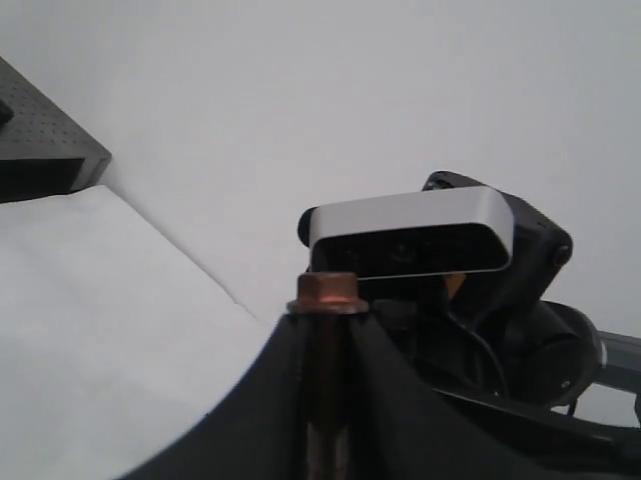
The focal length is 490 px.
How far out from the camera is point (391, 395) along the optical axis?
0.080 meters

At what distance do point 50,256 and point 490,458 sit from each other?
0.708 metres

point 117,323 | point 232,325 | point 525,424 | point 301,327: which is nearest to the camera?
point 301,327

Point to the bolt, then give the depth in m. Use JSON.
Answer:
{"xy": [326, 292], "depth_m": 0.110}

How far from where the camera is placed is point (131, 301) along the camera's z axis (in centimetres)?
69.3

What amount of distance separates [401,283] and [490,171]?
1.819 feet

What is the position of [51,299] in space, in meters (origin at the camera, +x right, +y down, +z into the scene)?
(-0.326, 0.098, 0.604)

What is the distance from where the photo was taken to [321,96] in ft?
2.487

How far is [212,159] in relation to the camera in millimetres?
831

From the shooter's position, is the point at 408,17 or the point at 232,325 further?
the point at 232,325

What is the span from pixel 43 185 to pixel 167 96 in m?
0.241

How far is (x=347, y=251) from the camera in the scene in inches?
6.85

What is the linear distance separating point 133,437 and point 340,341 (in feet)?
1.663

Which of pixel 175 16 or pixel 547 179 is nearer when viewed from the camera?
pixel 547 179

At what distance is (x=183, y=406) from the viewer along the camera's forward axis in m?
0.602

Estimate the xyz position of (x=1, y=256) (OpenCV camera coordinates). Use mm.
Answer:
(-388, 46, 607)

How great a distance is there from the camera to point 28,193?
765 millimetres

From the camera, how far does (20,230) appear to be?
0.664 m
